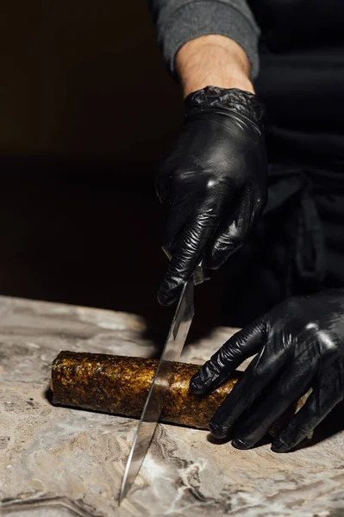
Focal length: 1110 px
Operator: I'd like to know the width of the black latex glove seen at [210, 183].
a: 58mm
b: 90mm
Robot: b
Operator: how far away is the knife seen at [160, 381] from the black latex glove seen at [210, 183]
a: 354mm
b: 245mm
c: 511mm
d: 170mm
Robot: d
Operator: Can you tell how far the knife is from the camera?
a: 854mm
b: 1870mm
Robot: a
